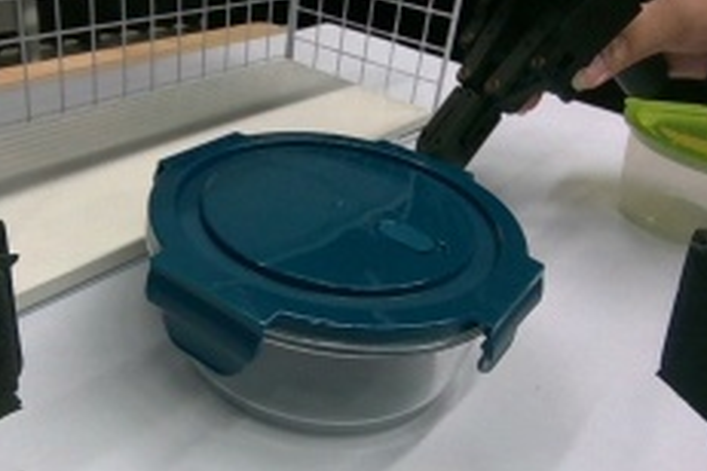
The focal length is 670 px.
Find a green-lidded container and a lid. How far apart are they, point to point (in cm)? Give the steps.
Green-lidded container: pixel (705, 181), depth ~ 38.0 cm
Lid: pixel (338, 243), depth ~ 24.8 cm
Difference in the image plane ~ 22.6 cm
Depth difference = 38.0 - 24.8 = 13.2 cm
Straight-line distance = sqrt(difference in the image plane**2 + depth difference**2) = sqrt(22.6**2 + 13.2**2) = 26.2 cm
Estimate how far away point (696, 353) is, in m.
0.08
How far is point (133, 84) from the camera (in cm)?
54.9
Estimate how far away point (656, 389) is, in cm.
29.3
